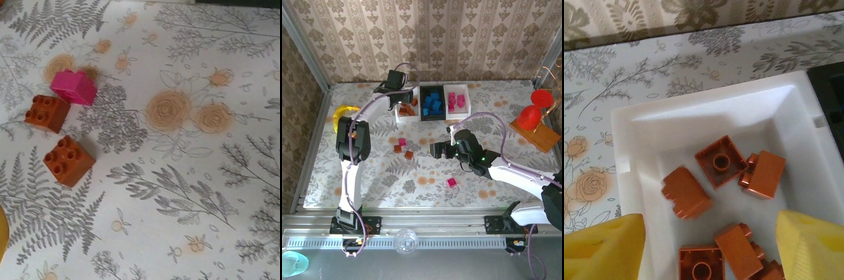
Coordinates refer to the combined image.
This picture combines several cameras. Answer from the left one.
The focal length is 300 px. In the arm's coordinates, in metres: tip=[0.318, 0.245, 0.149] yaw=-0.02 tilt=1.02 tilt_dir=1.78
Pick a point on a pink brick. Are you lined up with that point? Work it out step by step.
Pink brick: at (74, 86)
Going straight down, the gripper lands at: (222, 251)
Gap right in the image ≈ -0.111 m
Gap up in the image ≈ 0.139 m
Image right, in the arm's axes = (cos(yaw), sin(yaw)) = (cos(-0.02), sin(-0.02)) = (1.000, -0.020)
Image up, in the arm's axes = (-sin(yaw), cos(yaw)) = (0.020, 1.000)
Move = gap right * image right + gap up * image up = -0.111 * (1.000, -0.020) + 0.139 * (0.020, 1.000) = (-0.108, 0.141) m
New position = tip + move = (0.318, 0.245) + (-0.108, 0.141) = (0.210, 0.386) m
Length of the move = sqrt((-0.108)^2 + 0.141^2) = 0.178 m
Lined up (within 0.02 m)? 0.178 >= 0.02, so no
